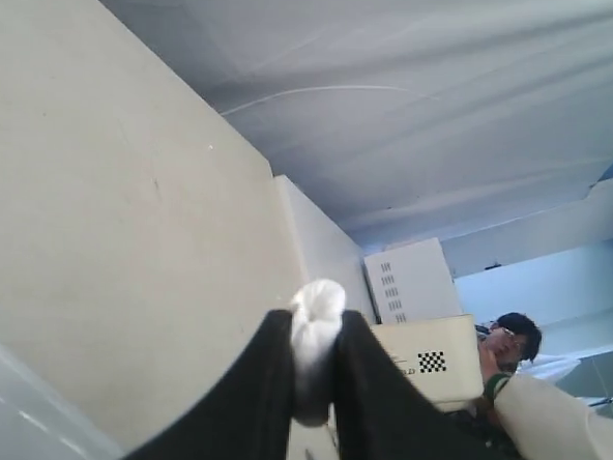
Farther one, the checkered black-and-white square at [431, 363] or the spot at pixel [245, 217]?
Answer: the checkered black-and-white square at [431, 363]
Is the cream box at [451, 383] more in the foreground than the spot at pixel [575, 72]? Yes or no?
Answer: yes
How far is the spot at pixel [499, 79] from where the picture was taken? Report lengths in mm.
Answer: 1037 mm
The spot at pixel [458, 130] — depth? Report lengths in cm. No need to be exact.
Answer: 123 cm
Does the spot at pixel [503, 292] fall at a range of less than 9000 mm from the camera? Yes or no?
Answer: yes
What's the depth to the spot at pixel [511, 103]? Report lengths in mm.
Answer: 1153 mm
